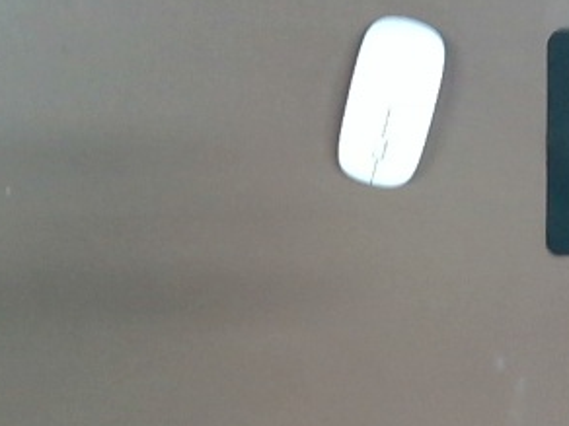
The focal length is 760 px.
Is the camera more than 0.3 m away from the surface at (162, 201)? Yes
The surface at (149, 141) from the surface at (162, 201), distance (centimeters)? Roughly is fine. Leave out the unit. 4
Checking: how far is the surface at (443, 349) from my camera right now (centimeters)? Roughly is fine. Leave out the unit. 57
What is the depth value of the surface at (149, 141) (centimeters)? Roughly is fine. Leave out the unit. 56
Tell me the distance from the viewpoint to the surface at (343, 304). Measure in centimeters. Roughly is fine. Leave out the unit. 57
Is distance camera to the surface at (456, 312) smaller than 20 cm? No
